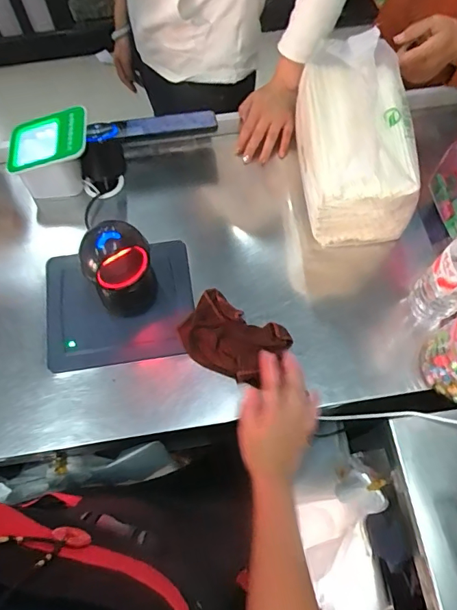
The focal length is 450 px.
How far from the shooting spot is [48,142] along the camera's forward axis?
77.8 cm

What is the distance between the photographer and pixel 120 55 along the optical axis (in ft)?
3.60

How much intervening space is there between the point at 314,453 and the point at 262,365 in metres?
0.35

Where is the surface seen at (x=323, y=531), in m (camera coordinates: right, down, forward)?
(0.189, 0.449, 0.876)

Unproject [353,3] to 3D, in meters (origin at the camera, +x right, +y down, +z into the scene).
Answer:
(0.607, -1.457, 2.259)

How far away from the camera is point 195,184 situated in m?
0.86

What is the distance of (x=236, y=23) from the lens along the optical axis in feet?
2.61

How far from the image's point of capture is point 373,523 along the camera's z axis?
69.8 centimetres

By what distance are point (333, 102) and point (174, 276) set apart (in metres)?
0.36

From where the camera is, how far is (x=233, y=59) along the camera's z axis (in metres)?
0.85

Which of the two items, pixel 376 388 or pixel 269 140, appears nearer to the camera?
pixel 376 388

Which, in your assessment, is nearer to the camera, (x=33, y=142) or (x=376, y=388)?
(x=376, y=388)

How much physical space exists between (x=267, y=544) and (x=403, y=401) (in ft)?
1.02

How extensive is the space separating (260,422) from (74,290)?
14.37 inches

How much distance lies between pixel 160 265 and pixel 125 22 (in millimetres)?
651

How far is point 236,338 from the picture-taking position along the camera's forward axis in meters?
0.66

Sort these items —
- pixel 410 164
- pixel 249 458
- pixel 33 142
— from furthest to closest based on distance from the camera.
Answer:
pixel 33 142 → pixel 410 164 → pixel 249 458

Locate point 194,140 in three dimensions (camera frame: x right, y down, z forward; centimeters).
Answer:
(-6.4, -30.3, 84.8)

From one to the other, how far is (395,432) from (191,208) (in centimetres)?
49.7

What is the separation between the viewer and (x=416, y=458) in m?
0.63

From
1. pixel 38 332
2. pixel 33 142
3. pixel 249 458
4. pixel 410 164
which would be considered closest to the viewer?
pixel 249 458

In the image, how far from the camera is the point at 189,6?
2.516 ft

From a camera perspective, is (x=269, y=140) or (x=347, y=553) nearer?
(x=347, y=553)
